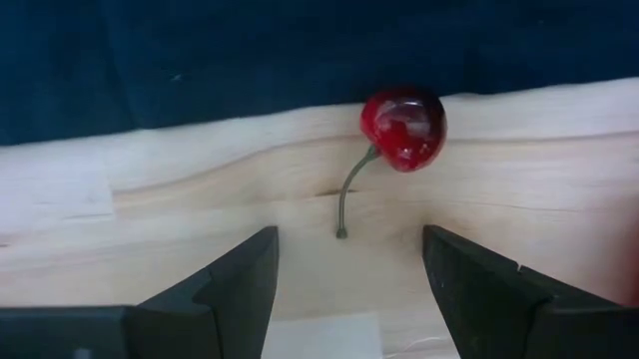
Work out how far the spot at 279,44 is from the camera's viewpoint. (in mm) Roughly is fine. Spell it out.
ninety-nine millimetres
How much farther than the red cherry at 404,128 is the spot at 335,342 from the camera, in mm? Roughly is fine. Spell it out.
twenty-six millimetres
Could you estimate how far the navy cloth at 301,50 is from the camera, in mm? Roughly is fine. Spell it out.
ninety-nine millimetres
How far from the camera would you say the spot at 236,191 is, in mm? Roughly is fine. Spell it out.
one hundred nine millimetres
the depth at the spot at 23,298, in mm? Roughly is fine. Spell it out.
one hundred seventeen millimetres
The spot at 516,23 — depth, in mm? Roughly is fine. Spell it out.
ninety-five millimetres
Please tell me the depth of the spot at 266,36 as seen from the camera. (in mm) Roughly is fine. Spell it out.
ninety-nine millimetres
